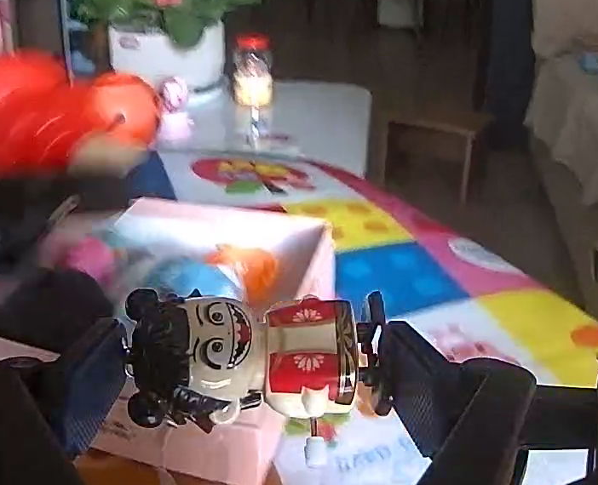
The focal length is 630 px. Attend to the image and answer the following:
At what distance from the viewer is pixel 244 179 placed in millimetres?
674

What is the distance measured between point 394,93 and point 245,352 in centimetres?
284.3

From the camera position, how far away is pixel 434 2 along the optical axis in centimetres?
398.4

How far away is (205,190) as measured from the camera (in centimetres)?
64.0

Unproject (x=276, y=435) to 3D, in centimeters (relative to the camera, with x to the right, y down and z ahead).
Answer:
(-1.1, 10.4, 33.2)

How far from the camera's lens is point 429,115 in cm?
194.4

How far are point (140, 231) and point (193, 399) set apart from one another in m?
0.381

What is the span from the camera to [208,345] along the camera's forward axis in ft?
0.394

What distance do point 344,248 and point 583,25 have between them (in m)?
1.570

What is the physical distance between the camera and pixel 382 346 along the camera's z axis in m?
0.121

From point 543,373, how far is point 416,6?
12.582 ft

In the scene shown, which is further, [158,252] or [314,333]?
[158,252]

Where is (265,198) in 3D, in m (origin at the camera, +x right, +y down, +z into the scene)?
(-0.033, -0.043, 0.631)

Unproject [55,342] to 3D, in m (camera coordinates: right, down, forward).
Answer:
(-0.139, 0.060, 0.347)

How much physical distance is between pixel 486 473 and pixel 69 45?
330.5cm

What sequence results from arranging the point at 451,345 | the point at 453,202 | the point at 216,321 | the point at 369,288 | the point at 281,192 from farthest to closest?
the point at 453,202 → the point at 281,192 → the point at 369,288 → the point at 451,345 → the point at 216,321

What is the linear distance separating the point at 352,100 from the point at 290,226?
38.91 inches

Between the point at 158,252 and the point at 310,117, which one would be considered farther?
the point at 310,117

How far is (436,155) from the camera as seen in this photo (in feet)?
6.240

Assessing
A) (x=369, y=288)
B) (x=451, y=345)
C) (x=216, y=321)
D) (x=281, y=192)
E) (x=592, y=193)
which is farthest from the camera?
(x=592, y=193)

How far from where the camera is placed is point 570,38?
5.691 feet

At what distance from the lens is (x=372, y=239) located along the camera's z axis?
22.48 inches

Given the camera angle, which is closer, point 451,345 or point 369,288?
point 451,345
